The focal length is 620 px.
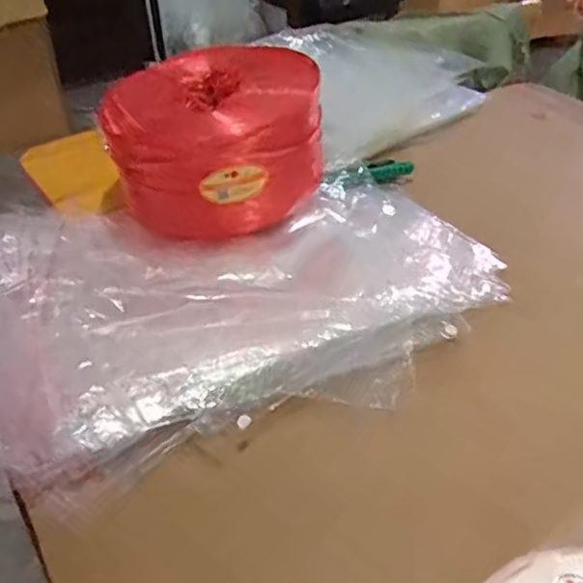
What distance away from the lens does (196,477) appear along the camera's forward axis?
49.5cm

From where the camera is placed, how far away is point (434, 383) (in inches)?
22.35

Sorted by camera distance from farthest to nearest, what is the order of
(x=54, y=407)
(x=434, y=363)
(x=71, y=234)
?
(x=71, y=234), (x=434, y=363), (x=54, y=407)

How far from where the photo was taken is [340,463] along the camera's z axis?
54.1 centimetres

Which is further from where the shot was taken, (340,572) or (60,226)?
(60,226)

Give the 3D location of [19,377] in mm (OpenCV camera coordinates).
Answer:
(-218, 69, 495)

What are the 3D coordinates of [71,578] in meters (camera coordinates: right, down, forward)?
(-0.161, 0.211, 0.452)

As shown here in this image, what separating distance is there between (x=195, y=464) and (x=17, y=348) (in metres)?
0.181

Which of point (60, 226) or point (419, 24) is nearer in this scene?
point (60, 226)

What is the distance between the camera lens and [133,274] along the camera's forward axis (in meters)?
0.546

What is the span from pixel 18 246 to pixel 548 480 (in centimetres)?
55.8

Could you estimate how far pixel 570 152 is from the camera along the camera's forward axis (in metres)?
0.908

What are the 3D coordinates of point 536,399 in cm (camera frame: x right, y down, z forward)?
(22.6, 9.9, 56.8)

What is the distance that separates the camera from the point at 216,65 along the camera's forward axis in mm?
763

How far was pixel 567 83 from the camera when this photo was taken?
1.332 m

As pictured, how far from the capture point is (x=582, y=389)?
56.7 centimetres

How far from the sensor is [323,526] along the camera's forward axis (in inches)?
21.17

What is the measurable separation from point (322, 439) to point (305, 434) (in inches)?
0.69

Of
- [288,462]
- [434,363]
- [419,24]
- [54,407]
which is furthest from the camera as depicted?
[419,24]

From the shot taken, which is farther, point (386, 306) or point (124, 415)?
point (386, 306)

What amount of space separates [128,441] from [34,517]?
0.281 ft

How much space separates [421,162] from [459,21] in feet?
1.290

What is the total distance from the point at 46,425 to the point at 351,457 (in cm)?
25.5
